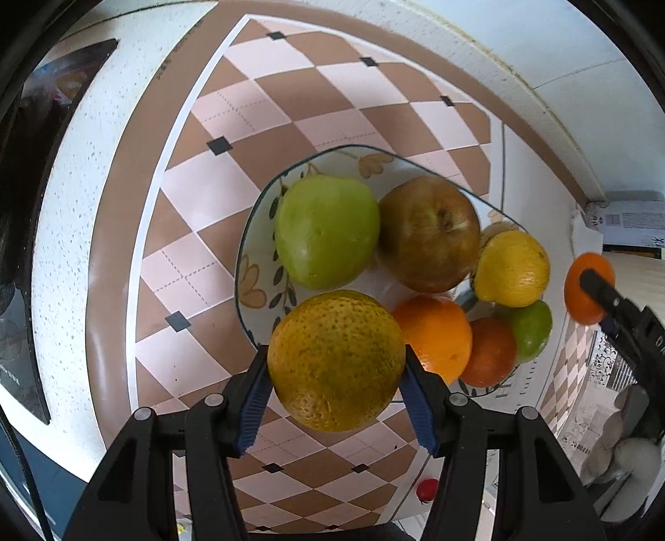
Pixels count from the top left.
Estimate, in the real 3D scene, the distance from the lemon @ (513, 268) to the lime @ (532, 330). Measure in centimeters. Just about 7 centimeters.
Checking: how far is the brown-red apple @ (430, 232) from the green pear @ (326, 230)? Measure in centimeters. Around 5 centimeters.
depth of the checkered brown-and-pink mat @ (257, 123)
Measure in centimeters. Close to 15 centimeters.
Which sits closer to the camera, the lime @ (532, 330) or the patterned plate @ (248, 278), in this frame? The patterned plate, it seems.
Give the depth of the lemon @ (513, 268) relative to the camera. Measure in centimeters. Somewhere near 15 centimeters.
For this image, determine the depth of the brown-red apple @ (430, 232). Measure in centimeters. I'd estimate 12 centimeters.
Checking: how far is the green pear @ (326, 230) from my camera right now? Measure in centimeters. It's 11 centimeters away.
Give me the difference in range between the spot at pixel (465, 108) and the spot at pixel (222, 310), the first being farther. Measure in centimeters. 4 centimeters more distance.
